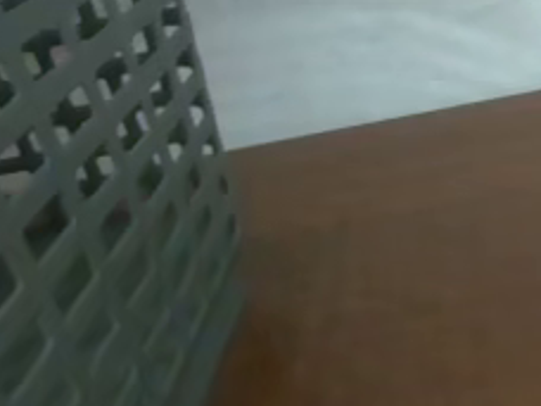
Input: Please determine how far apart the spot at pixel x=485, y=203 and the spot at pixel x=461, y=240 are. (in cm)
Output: 4.1 centimetres.
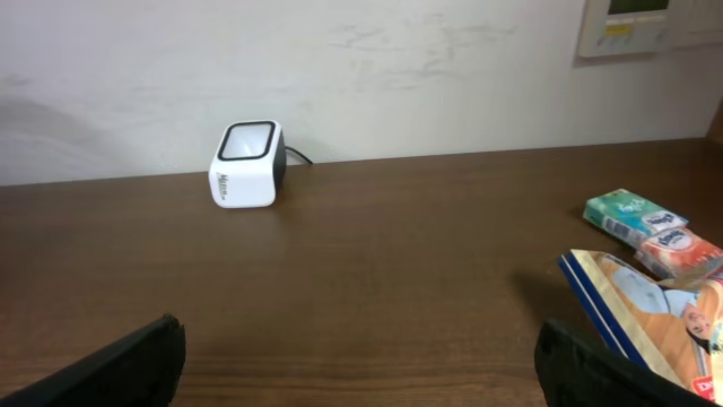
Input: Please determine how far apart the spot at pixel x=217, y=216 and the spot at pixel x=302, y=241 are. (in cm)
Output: 14.7 centimetres.
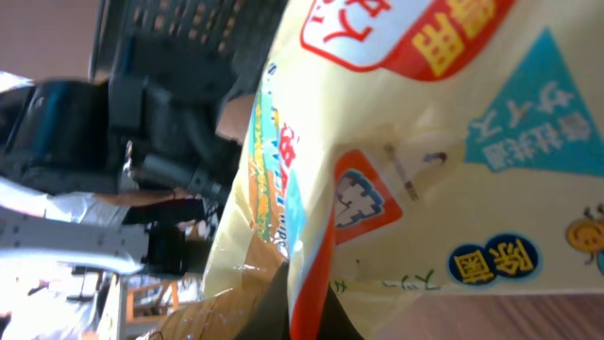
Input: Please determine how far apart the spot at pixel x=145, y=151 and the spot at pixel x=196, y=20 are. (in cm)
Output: 30.5 centimetres.
